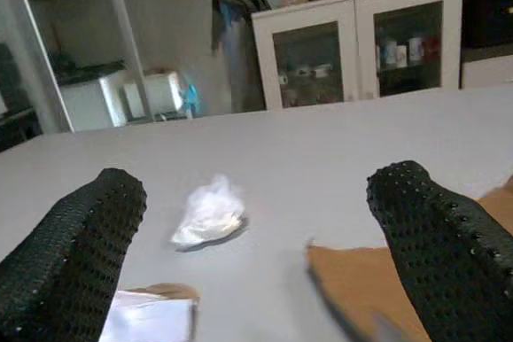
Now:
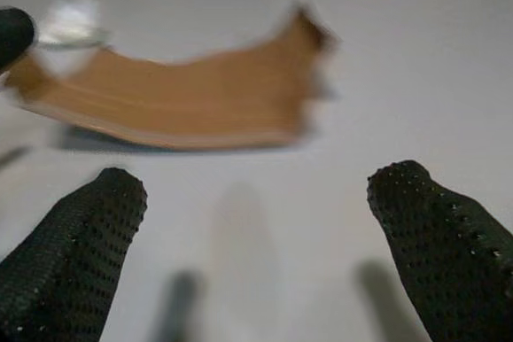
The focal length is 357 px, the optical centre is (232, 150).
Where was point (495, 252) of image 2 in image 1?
on the gripper
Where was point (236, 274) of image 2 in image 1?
out of view
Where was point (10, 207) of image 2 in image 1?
out of view
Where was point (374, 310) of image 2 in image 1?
out of view
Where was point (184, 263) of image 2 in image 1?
out of view
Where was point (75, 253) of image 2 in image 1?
on the gripper
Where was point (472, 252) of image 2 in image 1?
on the gripper
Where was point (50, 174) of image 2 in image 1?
out of view
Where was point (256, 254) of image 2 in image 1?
out of view
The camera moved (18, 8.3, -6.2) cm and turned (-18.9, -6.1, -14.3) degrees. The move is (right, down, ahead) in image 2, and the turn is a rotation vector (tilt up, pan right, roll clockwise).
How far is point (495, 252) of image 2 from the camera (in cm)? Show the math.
Match in image 1: it moves with the camera, so can't triangulate
Depth by eye ≈ 5.9 cm
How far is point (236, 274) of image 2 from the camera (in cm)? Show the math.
Match in image 1: out of view, so can't triangulate
Depth by eye ≈ 15.3 cm
